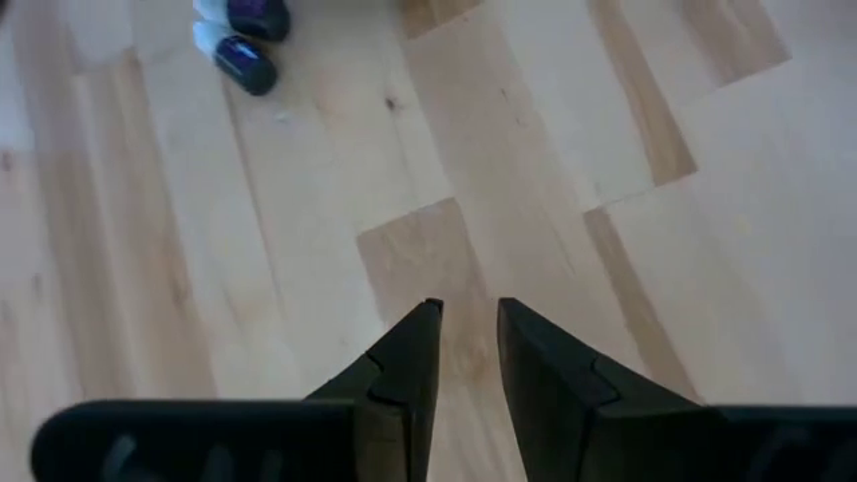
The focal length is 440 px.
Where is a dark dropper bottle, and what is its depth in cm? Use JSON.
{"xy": [236, 55], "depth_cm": 19.4}
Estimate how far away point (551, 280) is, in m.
0.167
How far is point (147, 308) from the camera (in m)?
0.212
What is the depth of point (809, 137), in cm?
15.0
